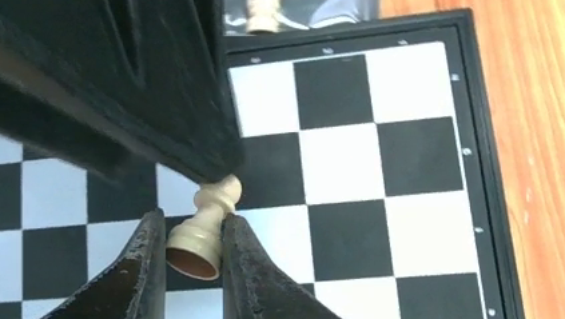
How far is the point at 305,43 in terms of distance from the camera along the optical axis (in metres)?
0.29

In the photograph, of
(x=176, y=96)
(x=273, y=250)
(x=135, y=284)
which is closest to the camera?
(x=135, y=284)

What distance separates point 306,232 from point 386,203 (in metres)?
0.04

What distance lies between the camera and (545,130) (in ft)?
0.97

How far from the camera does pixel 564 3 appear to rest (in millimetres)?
308

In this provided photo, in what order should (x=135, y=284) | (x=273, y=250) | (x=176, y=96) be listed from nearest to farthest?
(x=135, y=284), (x=176, y=96), (x=273, y=250)

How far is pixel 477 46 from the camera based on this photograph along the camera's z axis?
0.930ft

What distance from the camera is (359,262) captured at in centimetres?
26.8

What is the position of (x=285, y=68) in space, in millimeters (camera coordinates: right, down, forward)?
(0, -45, 288)

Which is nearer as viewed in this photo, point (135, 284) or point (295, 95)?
point (135, 284)

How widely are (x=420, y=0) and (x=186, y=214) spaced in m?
0.17

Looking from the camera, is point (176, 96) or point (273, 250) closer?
point (176, 96)

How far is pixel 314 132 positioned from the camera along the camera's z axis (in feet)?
0.92

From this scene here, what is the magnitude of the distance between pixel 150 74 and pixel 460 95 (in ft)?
0.65

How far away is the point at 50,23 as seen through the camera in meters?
0.10

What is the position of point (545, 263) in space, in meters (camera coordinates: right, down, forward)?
(0.120, 0.048, 0.285)

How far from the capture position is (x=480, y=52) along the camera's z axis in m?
0.28

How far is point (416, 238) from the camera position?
0.27 metres

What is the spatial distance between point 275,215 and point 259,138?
0.04 meters

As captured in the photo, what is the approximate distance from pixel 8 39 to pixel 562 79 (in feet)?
0.92

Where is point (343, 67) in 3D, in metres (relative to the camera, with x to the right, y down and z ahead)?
(0.029, -0.045, 0.286)
